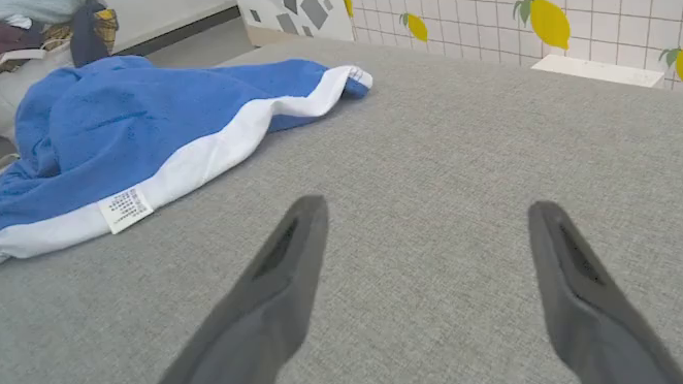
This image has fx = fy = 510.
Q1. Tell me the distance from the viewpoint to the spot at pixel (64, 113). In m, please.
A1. 0.364 m

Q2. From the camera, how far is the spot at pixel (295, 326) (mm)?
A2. 88 mm

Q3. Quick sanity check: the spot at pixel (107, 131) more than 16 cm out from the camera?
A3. yep

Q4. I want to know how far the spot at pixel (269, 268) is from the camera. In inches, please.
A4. 3.6 in

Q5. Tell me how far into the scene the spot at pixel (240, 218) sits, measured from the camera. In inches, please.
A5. 12.4 in

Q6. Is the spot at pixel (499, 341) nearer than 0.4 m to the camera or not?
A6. yep

